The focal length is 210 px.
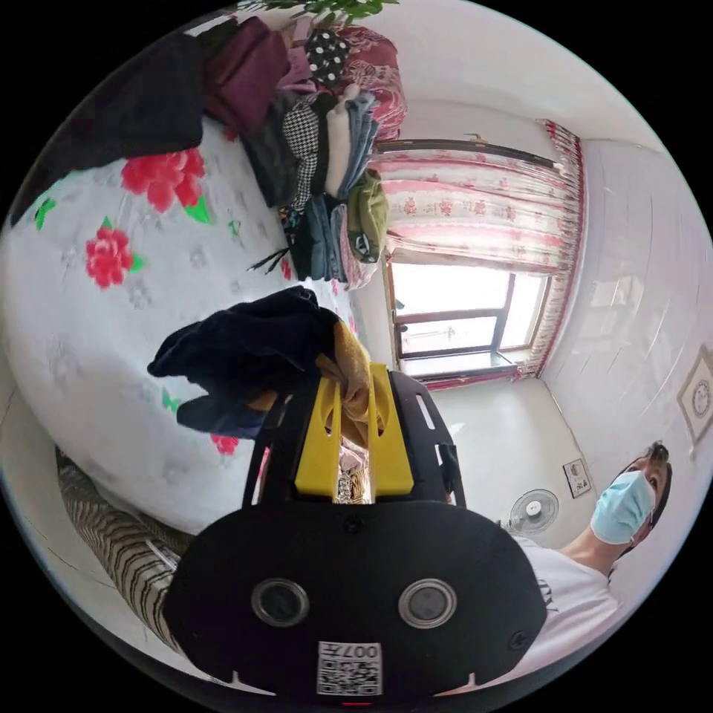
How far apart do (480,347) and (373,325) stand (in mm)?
1509

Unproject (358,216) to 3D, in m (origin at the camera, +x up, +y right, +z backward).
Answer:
(0.459, -0.005, -0.565)

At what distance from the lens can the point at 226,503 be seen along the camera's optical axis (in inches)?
10.23

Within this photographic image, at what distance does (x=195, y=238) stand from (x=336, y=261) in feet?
1.611

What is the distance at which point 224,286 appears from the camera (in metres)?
0.331

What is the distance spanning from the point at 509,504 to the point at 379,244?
2371 mm

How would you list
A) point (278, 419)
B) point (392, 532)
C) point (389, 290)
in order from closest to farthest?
point (392, 532)
point (278, 419)
point (389, 290)

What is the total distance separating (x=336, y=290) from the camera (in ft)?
4.128

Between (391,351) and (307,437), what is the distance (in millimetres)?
2245

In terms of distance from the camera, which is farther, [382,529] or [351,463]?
[351,463]

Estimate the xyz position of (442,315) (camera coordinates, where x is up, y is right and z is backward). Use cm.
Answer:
(53.2, 92.0, -220.2)

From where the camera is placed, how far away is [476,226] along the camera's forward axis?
1356mm

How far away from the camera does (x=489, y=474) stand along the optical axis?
1.678 m

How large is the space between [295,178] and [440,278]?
1.817m

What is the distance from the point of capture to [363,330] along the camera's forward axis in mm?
2050

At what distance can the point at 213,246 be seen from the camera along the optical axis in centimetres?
29.0

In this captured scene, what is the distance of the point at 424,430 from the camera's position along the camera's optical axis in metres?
0.080

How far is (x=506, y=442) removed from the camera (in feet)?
6.098

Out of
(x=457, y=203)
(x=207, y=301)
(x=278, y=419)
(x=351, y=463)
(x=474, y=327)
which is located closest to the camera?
(x=278, y=419)

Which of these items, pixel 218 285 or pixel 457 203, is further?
pixel 457 203

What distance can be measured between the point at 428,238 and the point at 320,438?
1.833m

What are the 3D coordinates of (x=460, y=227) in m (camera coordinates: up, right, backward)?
(1.108, 0.822, -1.392)

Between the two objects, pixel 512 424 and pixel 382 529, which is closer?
pixel 382 529
